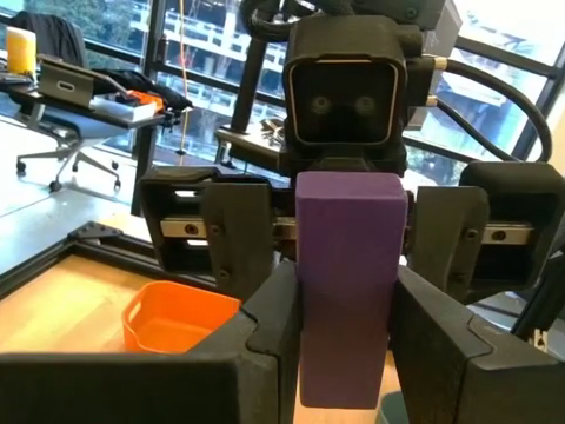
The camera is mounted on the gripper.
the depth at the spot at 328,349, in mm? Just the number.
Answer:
103
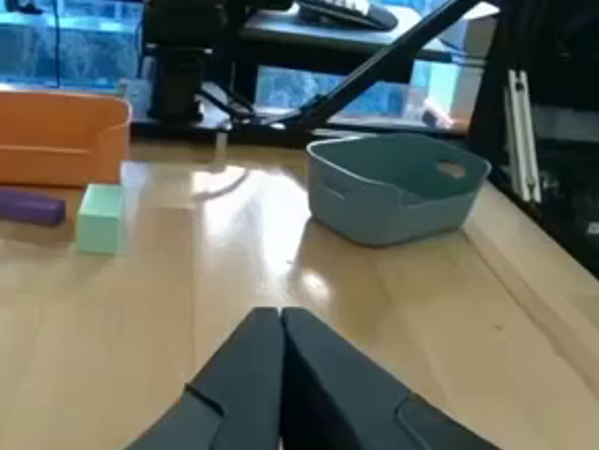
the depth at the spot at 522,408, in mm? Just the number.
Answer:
398
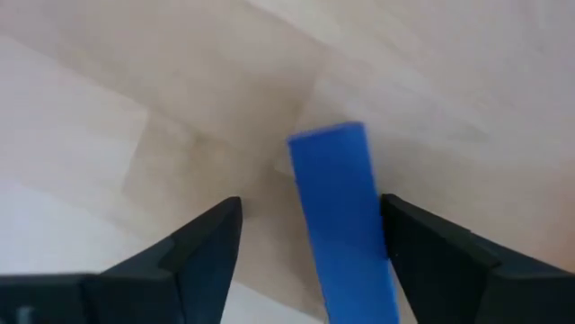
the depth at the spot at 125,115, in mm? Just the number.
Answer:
103
